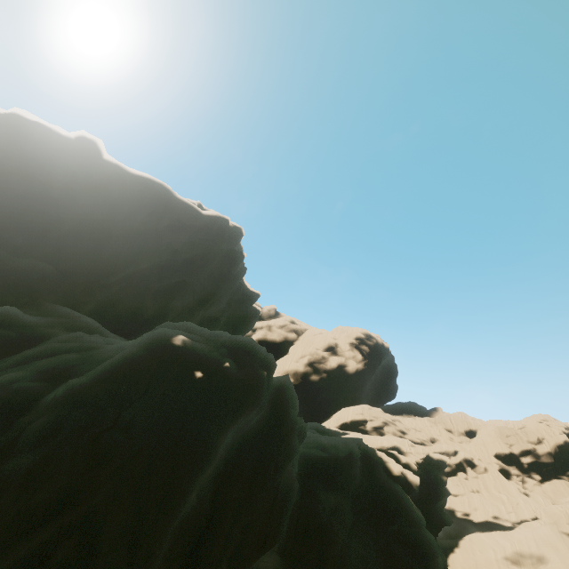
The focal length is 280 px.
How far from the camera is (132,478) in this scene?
9406mm

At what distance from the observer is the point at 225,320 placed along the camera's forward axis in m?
48.0

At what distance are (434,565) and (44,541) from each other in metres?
26.5

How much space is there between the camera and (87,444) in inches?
362

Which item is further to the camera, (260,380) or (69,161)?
(69,161)

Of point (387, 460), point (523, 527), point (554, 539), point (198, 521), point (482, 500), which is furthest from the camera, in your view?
point (482, 500)

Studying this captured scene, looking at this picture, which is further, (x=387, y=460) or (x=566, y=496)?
(x=566, y=496)

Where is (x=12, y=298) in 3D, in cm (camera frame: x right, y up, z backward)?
(-2067, -105, -2166)

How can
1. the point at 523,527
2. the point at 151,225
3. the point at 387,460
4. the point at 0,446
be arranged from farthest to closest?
the point at 523,527 → the point at 151,225 → the point at 387,460 → the point at 0,446

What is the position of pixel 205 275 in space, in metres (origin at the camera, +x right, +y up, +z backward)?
(-9.74, 1.16, -35.22)

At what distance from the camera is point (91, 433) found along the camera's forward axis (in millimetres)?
9523

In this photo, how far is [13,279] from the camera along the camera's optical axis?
21531 mm

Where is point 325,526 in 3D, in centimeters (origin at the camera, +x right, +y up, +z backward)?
(258, -1510, -1773)

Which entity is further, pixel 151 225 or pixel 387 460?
pixel 151 225

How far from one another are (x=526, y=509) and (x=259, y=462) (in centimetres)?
4852

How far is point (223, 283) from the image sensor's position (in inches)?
1486

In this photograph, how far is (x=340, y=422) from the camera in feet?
204

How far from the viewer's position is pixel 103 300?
86.5 feet

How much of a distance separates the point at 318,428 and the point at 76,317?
3134 cm

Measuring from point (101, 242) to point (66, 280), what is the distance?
15.3 feet

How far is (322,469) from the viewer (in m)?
20.6

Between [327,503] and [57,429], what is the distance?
53.9 ft

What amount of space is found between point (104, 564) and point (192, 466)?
3.60 meters
